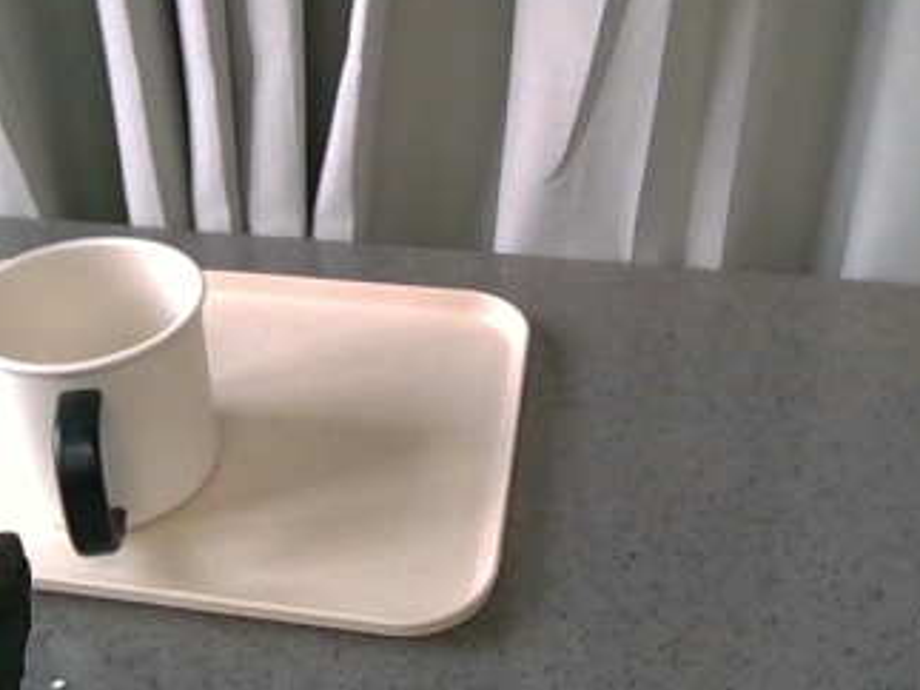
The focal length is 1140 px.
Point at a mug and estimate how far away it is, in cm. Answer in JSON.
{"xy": [81, 332], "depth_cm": 49.1}
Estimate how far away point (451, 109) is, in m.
0.62
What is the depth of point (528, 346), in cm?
57.4
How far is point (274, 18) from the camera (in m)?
0.58
